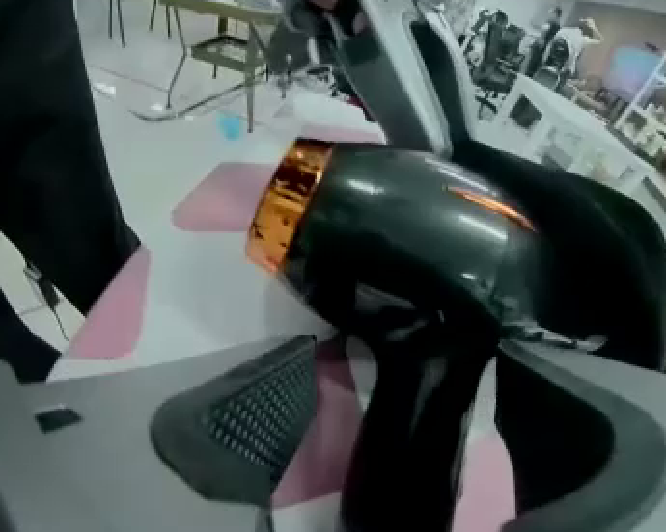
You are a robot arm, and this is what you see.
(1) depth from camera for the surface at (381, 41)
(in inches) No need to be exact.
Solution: 4 in.
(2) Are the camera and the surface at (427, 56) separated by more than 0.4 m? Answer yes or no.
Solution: No.
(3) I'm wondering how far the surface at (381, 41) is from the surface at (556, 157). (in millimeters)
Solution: 3087 mm.
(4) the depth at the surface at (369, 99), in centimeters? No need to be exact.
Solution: 13 cm.
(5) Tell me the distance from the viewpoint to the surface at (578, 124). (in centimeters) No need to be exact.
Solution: 92 cm.
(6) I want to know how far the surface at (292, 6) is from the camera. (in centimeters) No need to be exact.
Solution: 13 cm.
